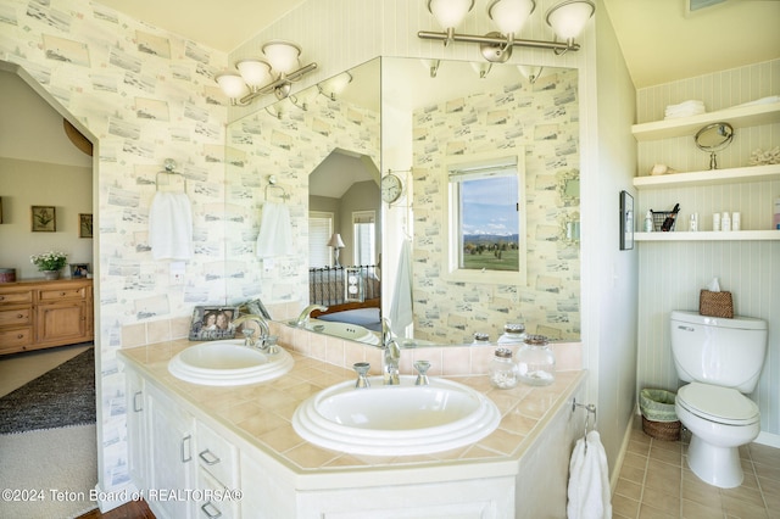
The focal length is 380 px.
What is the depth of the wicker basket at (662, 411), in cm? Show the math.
Endpoints: (660, 388), (660, 439)
Actual span ≈ 35.1 cm
Span in the image = 439 − 388 = 51 px
Distance = focal length × actual span ÷ span in the image = 380 × 35.1 ÷ 51 = 261.5 cm
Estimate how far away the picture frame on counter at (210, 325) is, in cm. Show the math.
Endpoints: (189, 329), (236, 329)
Actual span ≈ 26.2 cm
Span in the image = 236 − 189 = 47 px
Distance = focal length × actual span ÷ span in the image = 380 × 26.2 ÷ 47 = 211.8 cm
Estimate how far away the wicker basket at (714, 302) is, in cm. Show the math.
Endpoints: (698, 304), (733, 304)
Actual span ≈ 23.4 cm
Span in the image = 733 − 698 = 35 px
Distance = focal length × actual span ÷ span in the image = 380 × 23.4 ÷ 35 = 254.1 cm
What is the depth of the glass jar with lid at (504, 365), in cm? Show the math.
Endpoints: (503, 347), (503, 389)
Actual span ≈ 16.0 cm
Span in the image = 389 − 347 = 42 px
Distance = focal length × actual span ÷ span in the image = 380 × 16.0 ÷ 42 = 144.8 cm
